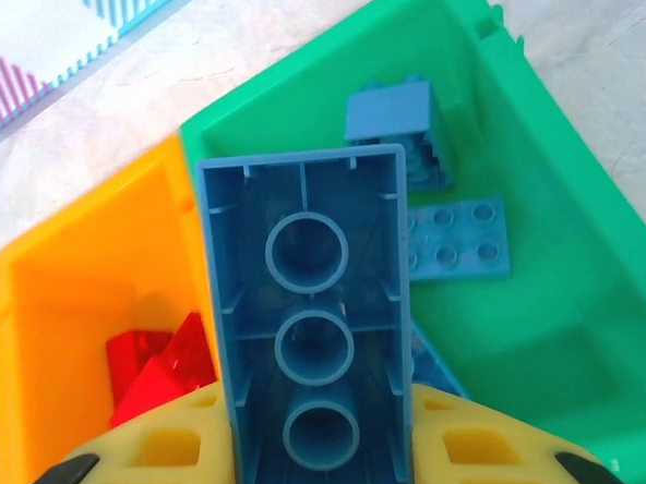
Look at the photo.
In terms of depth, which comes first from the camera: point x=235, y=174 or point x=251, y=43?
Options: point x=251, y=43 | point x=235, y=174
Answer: point x=235, y=174
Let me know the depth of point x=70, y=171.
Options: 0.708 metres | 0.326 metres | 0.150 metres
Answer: 0.326 metres
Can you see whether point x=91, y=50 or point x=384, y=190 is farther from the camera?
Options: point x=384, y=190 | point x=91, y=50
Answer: point x=91, y=50
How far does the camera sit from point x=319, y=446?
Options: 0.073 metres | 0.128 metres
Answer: 0.073 metres
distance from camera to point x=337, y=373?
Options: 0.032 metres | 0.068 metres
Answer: 0.068 metres
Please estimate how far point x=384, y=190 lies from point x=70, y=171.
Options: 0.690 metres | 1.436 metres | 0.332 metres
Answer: 0.332 metres
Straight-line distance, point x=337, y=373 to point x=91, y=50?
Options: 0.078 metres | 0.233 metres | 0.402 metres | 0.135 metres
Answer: 0.402 metres
